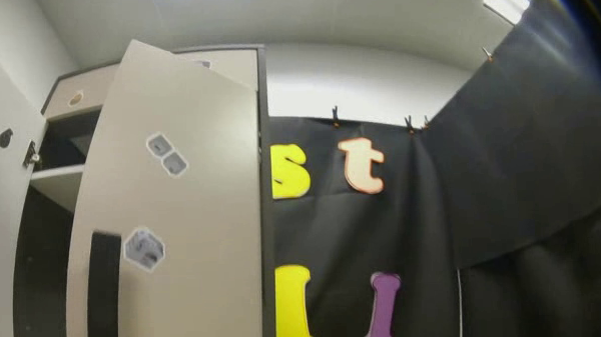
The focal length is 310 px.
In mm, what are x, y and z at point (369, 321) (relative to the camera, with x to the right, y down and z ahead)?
(224, 496, 783)

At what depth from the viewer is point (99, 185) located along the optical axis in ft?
0.98

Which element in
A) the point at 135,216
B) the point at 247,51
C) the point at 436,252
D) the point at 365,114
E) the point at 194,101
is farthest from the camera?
the point at 365,114

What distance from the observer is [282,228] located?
0.89 metres

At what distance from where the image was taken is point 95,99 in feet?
1.83

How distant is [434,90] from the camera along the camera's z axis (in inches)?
64.97

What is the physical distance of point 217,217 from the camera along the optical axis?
39.9cm

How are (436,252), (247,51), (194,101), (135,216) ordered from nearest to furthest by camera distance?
(135,216) → (194,101) → (247,51) → (436,252)

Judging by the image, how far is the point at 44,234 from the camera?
530mm

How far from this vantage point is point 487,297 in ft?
2.39

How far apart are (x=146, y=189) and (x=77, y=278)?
151mm

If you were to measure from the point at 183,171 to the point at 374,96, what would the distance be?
128.6cm

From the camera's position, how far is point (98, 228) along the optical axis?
27.6 centimetres

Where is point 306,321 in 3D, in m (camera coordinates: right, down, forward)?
(0.026, 0.473, 0.742)

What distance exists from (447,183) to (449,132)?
22.2 cm

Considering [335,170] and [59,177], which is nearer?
[59,177]

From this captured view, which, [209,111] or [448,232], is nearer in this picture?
[209,111]

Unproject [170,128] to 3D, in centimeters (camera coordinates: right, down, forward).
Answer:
(-17.8, -7.5, 40.4)

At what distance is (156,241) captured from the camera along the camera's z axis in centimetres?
32.4

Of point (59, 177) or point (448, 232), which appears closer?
point (59, 177)

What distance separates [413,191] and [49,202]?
1151mm

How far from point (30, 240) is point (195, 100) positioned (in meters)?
0.53

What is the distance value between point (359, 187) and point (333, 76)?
88.3 cm
